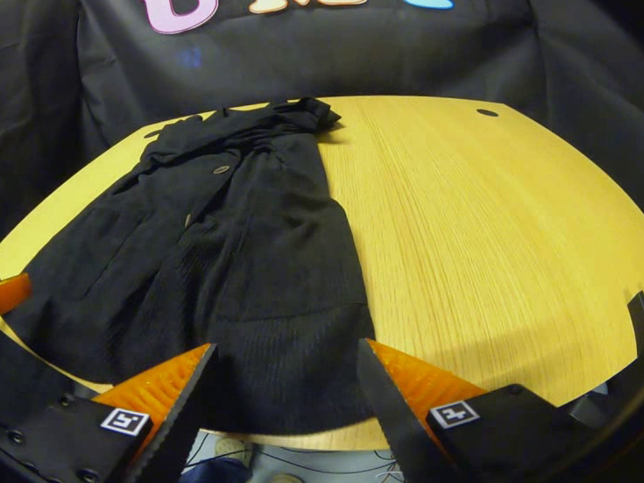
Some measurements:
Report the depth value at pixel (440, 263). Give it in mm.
approx. 202 millimetres
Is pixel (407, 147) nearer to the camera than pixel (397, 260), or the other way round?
pixel (397, 260)
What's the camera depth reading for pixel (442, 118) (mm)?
approx. 478 millimetres
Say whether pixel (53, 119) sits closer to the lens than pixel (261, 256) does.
no
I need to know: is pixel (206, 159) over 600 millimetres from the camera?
no
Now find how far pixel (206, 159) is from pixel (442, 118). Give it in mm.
approx. 432 millimetres
